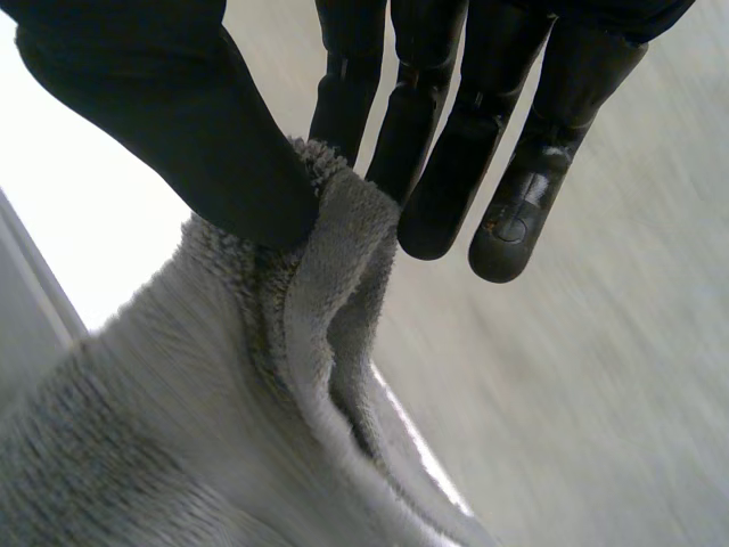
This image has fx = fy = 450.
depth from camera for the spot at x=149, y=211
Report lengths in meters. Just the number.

0.416

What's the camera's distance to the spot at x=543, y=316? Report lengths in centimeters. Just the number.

55.8

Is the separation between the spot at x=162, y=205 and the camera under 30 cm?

no

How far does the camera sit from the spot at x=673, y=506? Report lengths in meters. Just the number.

0.513

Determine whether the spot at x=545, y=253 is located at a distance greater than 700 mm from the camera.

no

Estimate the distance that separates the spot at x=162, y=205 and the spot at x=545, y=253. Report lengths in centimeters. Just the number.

44.1

